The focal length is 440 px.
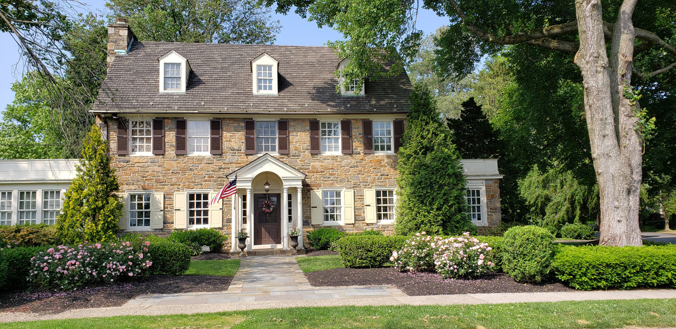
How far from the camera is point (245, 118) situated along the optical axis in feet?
55.6

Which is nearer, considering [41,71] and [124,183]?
[41,71]

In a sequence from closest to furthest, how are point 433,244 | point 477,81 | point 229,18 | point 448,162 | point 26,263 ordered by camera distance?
point 26,263, point 433,244, point 448,162, point 229,18, point 477,81

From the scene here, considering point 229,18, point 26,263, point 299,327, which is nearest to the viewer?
point 299,327

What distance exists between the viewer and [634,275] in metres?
9.12

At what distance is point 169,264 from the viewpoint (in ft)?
35.0

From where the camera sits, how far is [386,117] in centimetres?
1769

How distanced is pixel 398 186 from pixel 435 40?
633 centimetres

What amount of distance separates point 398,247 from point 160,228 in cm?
896

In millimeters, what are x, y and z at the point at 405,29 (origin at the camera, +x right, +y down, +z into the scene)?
(2345, -4662, 15344)

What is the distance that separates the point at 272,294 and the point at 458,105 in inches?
1098

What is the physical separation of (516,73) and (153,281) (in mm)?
14978

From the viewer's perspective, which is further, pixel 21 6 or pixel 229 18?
pixel 229 18

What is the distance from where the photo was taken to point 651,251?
9.34 meters

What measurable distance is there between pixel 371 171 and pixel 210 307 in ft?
35.0

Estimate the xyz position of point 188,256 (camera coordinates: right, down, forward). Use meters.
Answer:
(-3.70, 2.27, 11.00)

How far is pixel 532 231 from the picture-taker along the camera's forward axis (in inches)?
376

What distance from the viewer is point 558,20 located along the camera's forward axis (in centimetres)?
1622

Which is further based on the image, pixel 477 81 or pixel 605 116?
pixel 477 81

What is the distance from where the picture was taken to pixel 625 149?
11.1 metres

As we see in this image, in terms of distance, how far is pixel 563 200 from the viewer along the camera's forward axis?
2564 centimetres

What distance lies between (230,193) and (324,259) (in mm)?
3874

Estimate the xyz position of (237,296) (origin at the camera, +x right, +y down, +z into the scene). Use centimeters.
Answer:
(-195, 255, 857)
